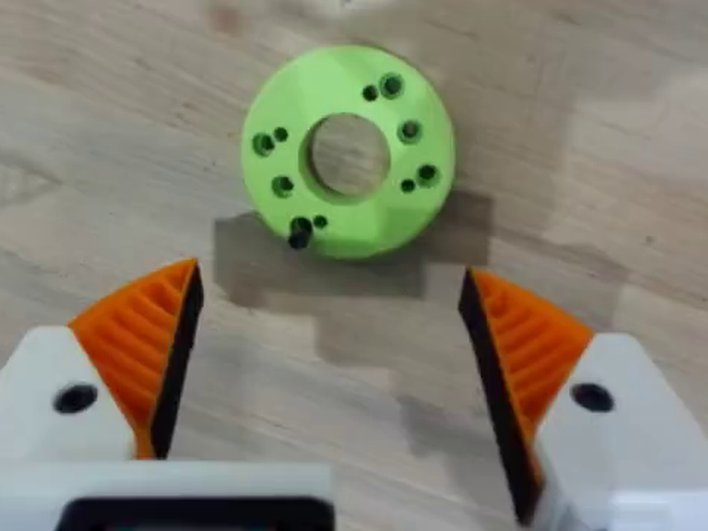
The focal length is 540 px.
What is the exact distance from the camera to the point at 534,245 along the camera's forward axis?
249mm

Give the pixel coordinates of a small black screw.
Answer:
(298,235)

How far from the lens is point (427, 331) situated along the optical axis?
26.7 cm

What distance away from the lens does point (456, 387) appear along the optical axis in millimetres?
275

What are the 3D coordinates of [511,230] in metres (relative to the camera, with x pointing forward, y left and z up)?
(0.248, -0.071, 0.016)

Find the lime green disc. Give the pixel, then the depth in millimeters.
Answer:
(410, 192), 226 millimeters

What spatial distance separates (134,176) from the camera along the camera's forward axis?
25.3 centimetres

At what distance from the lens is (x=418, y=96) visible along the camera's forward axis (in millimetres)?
214

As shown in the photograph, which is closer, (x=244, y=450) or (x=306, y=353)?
(x=306, y=353)

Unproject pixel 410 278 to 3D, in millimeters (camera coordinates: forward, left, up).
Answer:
(259, -27, -6)

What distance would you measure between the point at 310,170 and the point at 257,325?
86 mm

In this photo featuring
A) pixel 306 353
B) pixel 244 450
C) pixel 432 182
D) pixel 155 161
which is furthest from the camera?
pixel 244 450

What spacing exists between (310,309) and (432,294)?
60 mm

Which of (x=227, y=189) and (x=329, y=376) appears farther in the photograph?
(x=329, y=376)

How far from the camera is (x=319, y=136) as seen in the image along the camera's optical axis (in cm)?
23.9

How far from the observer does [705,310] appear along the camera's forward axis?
0.252m

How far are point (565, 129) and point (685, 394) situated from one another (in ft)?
0.467

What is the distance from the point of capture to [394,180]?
224 millimetres

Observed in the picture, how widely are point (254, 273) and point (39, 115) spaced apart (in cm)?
12.6
